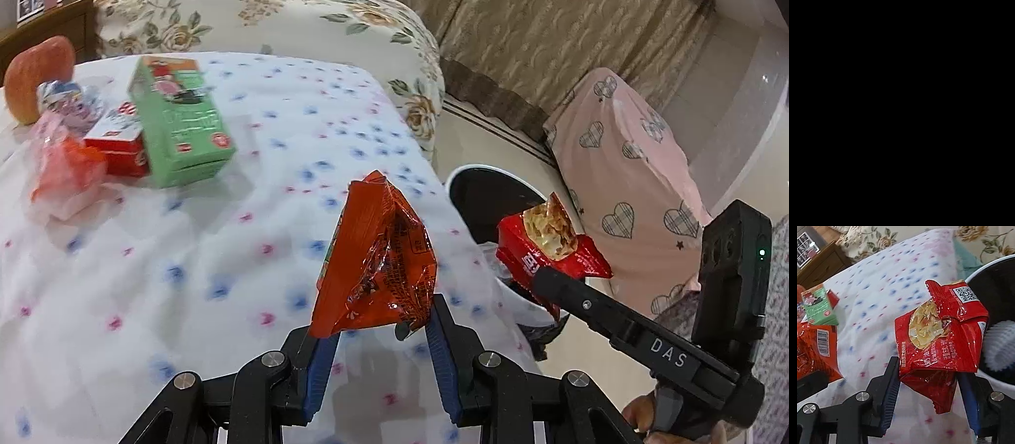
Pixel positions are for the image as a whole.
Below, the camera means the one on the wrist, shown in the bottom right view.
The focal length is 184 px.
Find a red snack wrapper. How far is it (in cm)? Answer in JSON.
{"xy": [941, 330], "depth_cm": 10.7}
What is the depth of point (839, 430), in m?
0.05
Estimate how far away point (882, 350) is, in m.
0.20
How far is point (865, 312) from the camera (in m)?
0.27
